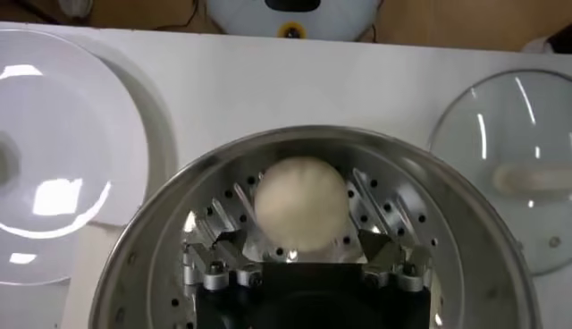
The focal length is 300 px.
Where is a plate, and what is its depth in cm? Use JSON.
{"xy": [81, 180], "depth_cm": 39.2}
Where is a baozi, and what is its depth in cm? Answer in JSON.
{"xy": [301, 205], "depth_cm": 20.9}
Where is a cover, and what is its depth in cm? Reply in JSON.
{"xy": [509, 169], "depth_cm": 37.8}
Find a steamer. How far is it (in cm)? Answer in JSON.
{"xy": [160, 258], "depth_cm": 24.5}
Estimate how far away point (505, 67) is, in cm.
40.8
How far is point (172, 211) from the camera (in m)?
0.237
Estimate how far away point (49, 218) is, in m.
0.392
